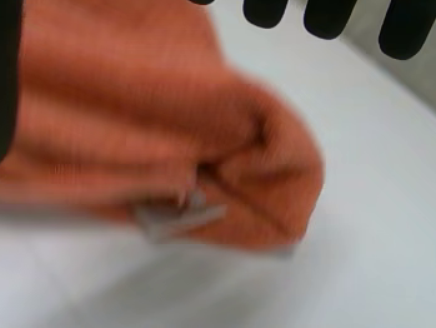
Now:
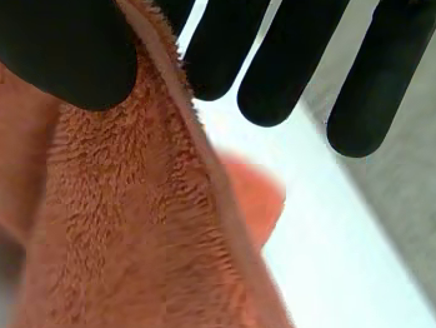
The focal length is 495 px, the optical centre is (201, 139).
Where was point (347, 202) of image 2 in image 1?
[404, 103]
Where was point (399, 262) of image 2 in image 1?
out of view
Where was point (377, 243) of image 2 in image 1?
out of view
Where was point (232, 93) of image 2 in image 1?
[265, 33]
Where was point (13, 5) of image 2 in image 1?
on the gripper
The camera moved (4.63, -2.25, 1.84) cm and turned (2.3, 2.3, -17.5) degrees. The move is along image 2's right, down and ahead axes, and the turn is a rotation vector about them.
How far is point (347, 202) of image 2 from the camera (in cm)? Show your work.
In image 1: (404, 103)
Lens distortion: small
Corrected for the turn = (404, 103) rotated by (-2.3, -2.3, 17.5) degrees = (380, 182)
Parallax in x = 380 − 347 = 33 px
Pixels from centre = 380 − 201 = 179 px
Depth = (focal length × move right − pixels from centre × move ahead) / parallax = (495 × 4.63 − 179 × 1.84) / 33 = (2291.85 − 329.36) / 33 = 1962.49 / 33 = 59.5 cm
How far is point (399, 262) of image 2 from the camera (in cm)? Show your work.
In image 1: out of view, so can't triangulate
Depth ≈ 58.9 cm
